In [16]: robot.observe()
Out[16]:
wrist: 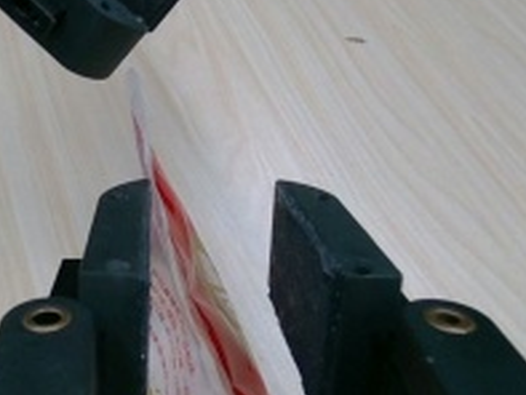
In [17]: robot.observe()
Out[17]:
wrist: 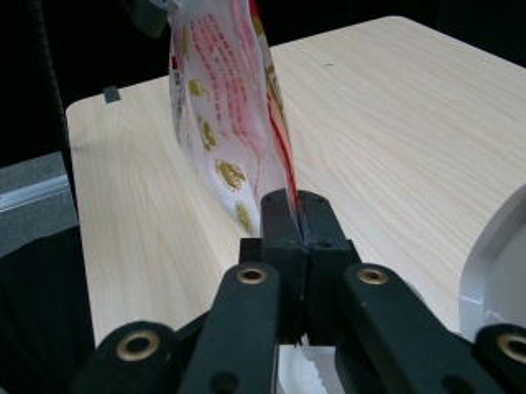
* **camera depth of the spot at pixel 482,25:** 130.7 cm.
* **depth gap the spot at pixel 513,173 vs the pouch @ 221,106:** 18.8 cm.
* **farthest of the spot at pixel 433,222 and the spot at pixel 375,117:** The spot at pixel 375,117.
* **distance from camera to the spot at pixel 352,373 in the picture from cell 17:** 7.3 cm.
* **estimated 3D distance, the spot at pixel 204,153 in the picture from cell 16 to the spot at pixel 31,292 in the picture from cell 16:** 13.6 cm.
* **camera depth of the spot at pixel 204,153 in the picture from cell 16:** 36.2 cm.
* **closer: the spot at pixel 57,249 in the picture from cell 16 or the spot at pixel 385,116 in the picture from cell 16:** The spot at pixel 57,249 in the picture from cell 16.
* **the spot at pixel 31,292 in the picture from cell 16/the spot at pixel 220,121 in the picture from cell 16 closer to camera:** The spot at pixel 31,292 in the picture from cell 16.
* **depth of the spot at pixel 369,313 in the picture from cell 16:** 7.8 cm.
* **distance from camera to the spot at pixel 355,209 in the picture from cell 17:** 33.4 cm.
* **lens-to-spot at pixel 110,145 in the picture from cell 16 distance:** 35.0 cm.
